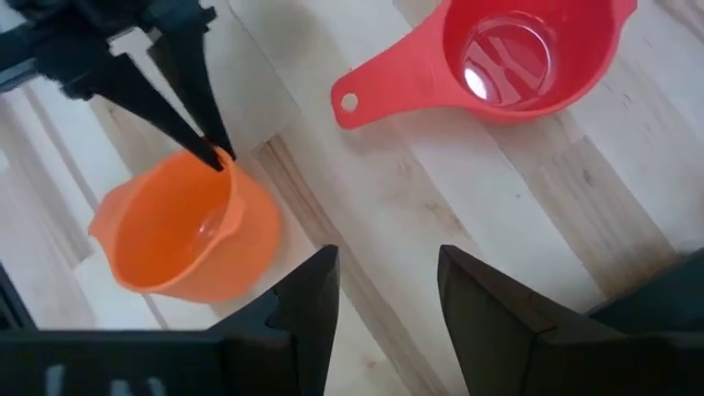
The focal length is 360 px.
Robot self-check: advance 70 mm in gripper direction; still short of the red cup at (504, 58)? Answer: Yes.
Robot self-check: advance 60 mm in gripper direction; still short of the orange cup at (184, 226)? Answer: Yes.
The red cup at (504, 58): how far above or below the gripper axis, as the wrist camera sees it (mm)? Answer: Up 61 mm.
Would a move to the left bring the gripper in line with the orange cup at (184, 226)? Answer: Yes.
Left/right offset of the red cup at (504, 58) with respect to the end effector (mm)? Answer: Right 75 mm.
